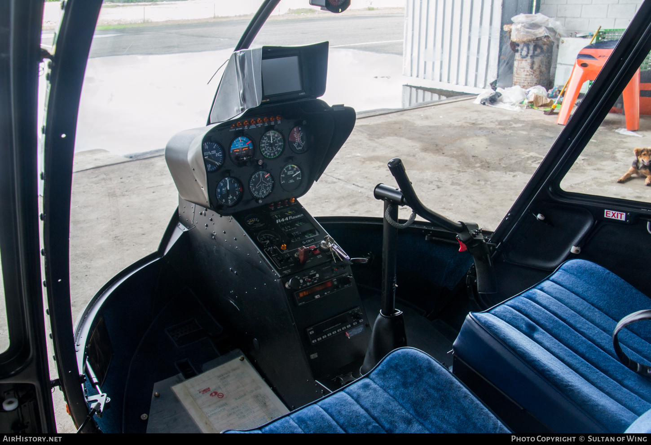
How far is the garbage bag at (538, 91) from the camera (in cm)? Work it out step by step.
Opposite edges: (525, 95), (547, 91)
Real size ≈ 29.7 cm
Apparent size = sqrt((547 - 525)^2 + (95 - 91)^2) = 22 px
Focal length ≈ 470 px
Depth = focal length * real size / apparent size = 470 * 29.7 / 22 = 634.5 cm
